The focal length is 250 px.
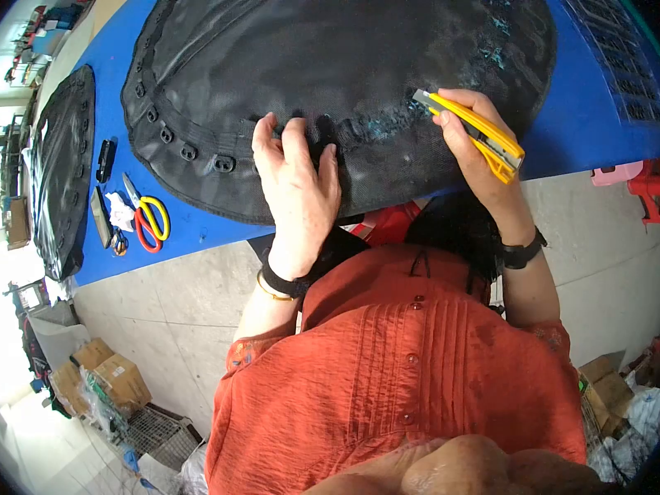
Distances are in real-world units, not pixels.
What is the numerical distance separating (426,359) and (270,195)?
0.23 m

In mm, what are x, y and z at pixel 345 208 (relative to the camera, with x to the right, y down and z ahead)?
(20, -50, 318)

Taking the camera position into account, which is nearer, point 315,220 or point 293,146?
point 293,146

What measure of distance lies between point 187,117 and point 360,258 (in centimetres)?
39.5

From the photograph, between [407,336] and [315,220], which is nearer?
[407,336]

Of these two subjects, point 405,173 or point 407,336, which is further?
point 405,173

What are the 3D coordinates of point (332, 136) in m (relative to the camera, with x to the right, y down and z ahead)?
(0.004, -0.142, 0.302)

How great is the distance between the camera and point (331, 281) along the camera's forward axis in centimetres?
43.0

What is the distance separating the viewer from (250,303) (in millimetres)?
346

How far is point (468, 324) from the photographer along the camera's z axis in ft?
0.68

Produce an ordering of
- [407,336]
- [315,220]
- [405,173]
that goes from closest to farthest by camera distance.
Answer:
1. [407,336]
2. [315,220]
3. [405,173]

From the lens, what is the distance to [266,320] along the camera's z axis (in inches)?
13.13

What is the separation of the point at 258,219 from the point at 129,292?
2.26m

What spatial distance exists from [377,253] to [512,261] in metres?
0.23

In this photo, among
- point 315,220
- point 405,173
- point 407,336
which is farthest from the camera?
point 405,173

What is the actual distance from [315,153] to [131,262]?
0.50m

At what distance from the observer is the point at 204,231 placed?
15.28 inches

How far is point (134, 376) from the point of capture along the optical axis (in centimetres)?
197.8

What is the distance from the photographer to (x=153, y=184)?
390 mm

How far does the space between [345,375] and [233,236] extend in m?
0.28

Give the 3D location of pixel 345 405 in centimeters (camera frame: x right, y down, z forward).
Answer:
(1.4, 13.5, 18.6)

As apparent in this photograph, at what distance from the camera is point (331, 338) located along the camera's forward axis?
0.23m

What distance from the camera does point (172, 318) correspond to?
60.19 inches
